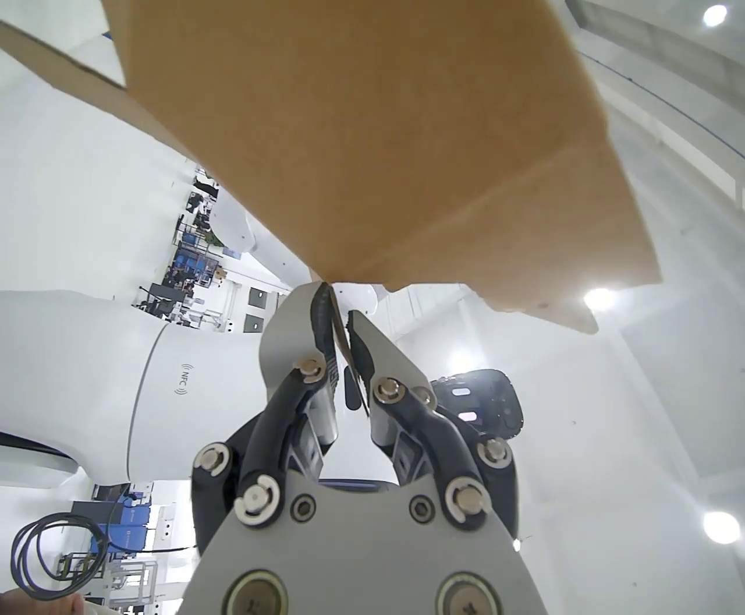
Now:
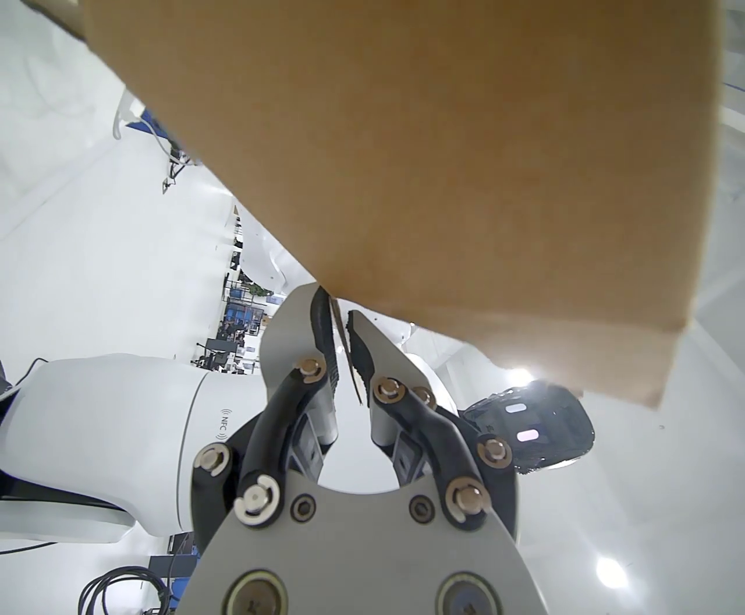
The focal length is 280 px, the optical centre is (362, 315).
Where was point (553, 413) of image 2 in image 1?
[491, 399]
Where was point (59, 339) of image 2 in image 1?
out of view
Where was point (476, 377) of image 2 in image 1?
[423, 358]
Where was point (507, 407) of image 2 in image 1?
[454, 391]
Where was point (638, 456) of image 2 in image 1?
[549, 444]
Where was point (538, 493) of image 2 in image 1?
hidden
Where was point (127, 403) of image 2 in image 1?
[76, 347]
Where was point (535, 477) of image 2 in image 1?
hidden
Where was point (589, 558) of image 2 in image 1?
hidden
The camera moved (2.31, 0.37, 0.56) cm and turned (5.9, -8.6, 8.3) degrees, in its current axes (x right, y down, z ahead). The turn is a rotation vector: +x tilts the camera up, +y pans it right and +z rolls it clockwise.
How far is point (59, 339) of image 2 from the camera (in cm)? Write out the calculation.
In image 1: out of view, so can't triangulate
Depth by eye ~ 141.6 cm
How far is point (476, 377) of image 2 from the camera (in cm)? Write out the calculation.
In image 1: (423, 358)
Lens distortion: small
Corrected for the turn = (423, 358) rotated by (-5.9, 8.6, -8.3) degrees = (479, 378)
Shift in x = 479 - 476 = 3 px, too small to triangulate
Depth by eye ~ 510.5 cm
